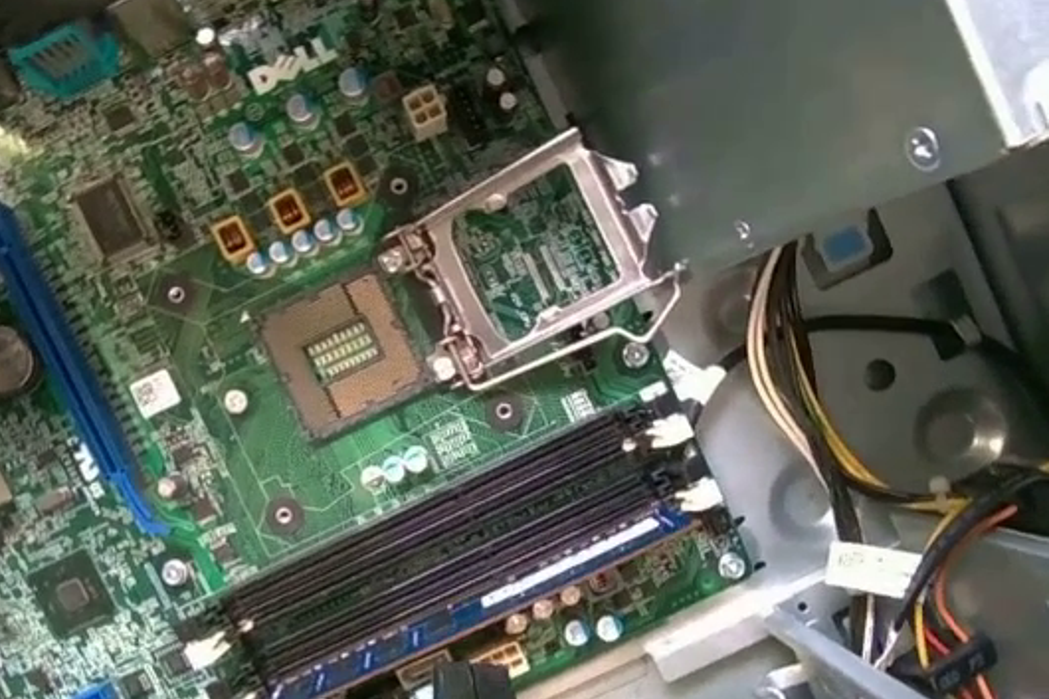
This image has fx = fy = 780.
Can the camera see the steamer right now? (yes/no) no
